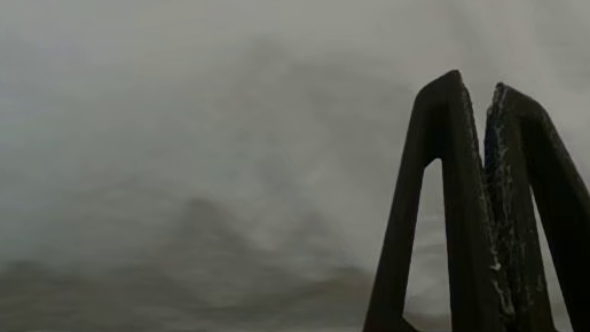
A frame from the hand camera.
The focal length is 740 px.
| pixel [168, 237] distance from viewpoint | 15.0 in. |
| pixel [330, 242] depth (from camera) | 14.7 in. |
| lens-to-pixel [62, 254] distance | 15.3 in. |
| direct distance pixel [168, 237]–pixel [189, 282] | 1.4 in. |
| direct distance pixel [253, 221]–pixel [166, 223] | 1.6 in. |
